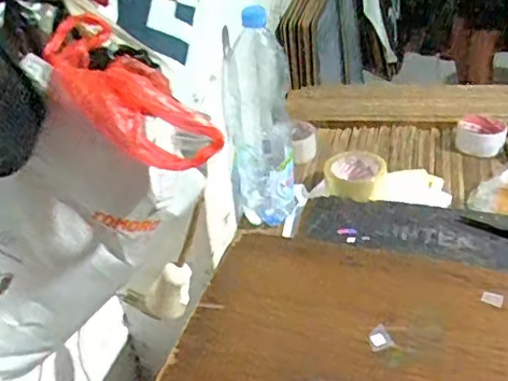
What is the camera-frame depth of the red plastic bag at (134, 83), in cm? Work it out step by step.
Edge pixels: (58, 25), (200, 167)
Real span across the line of sight ~ 12.7 cm
Span in the image = sqrt((200 - 58)**2 + (167 - 25)**2) = 201 px
Focal length ~ 610 px
Depth = focal length * real span / span in the image = 610 * 12.7 / 201 = 38.5 cm
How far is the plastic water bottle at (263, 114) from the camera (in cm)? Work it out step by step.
Edge pixels: (252, 5), (265, 225)
Real span across the line of sight ~ 32.8 cm
Span in the image = sqrt((265 - 252)**2 + (225 - 5)**2) = 220 px
Depth = focal length * real span / span in the image = 610 * 32.8 / 220 = 90.9 cm
